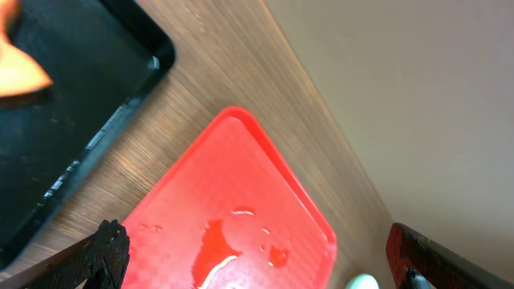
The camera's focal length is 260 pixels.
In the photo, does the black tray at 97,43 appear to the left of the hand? yes
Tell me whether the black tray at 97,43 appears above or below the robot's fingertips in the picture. above
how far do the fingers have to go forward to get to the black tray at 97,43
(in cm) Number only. 22.6
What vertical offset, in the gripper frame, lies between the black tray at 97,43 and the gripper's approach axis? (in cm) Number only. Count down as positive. -4.8
